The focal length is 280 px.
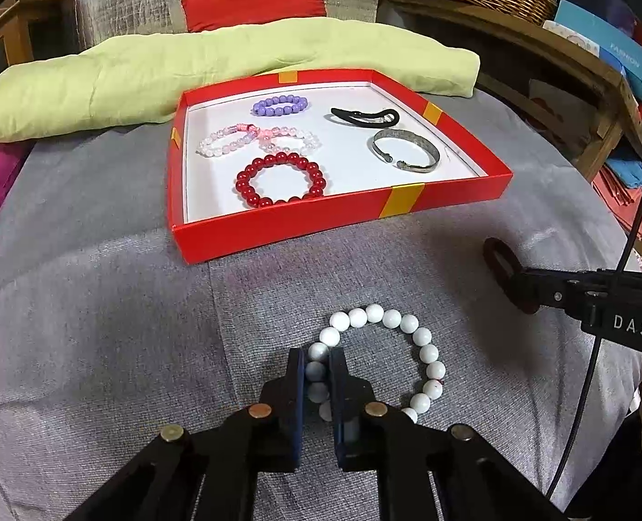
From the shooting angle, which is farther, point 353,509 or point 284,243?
point 284,243

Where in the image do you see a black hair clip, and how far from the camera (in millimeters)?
(364, 116), 266 millimeters

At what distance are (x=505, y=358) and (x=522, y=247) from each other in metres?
0.102

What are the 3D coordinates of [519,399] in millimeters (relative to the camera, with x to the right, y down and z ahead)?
(112, 74, 114)

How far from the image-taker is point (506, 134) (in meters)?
0.349

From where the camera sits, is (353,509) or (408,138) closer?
(353,509)

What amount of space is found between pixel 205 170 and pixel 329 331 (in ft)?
0.531

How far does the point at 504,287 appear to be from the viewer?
0.158 metres

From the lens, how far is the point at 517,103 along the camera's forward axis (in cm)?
60.5

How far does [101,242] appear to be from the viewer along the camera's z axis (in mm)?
161

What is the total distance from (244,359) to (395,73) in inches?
16.78

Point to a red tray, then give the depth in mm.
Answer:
(294, 233), 165 mm

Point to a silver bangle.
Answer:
(405, 155)

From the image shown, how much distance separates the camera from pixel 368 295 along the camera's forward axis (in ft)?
0.487

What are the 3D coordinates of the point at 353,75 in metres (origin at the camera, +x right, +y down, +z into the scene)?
(0.048, -0.264, 0.335)

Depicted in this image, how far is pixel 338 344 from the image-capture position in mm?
131

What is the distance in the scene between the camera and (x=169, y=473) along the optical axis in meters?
0.045

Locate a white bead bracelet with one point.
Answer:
[421,336]

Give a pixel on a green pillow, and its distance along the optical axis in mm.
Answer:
(202, 71), 267 mm

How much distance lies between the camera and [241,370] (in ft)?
0.390

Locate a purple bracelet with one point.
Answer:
(280,105)

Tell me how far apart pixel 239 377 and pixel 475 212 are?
20.5 centimetres

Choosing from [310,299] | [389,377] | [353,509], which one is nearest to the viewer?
[353,509]
